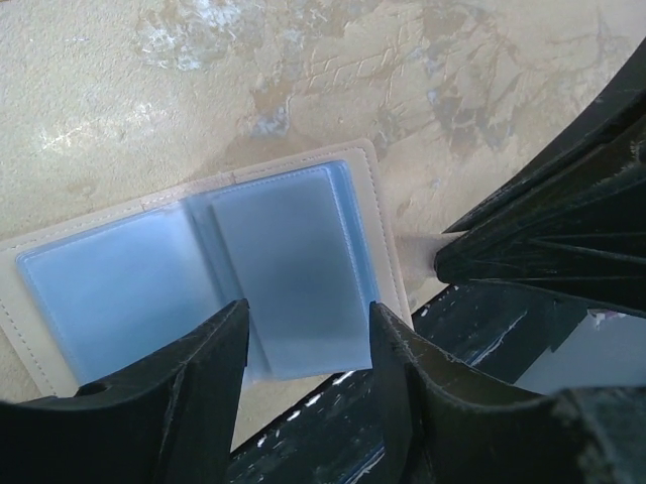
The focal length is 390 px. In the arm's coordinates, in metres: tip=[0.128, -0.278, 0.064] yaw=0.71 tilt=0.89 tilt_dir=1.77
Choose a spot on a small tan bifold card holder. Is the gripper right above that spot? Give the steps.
Small tan bifold card holder: at (288, 234)
Going straight down, the gripper lands at: (273, 294)
Gap right in the picture ≈ 0.004 m
Gap up in the picture ≈ 0.027 m
Picture right, in the arm's axes = (cos(yaw), sin(yaw)) = (cos(0.71), sin(0.71)) = (0.758, 0.652)
Picture up, in the arm's axes = (-sin(yaw), cos(yaw)) = (-0.652, 0.758)
Move = gap right · picture right + gap up · picture up = 0.004 · (0.758, 0.652) + 0.027 · (-0.652, 0.758) = (-0.015, 0.023) m
Target = tip + move = (0.128, -0.278) + (-0.015, 0.023) = (0.113, -0.255) m
Distance to move = √((-0.015)² + 0.023²) = 0.027 m
Lined up (within 0.02 m)? 0.027 ≥ 0.02, so no
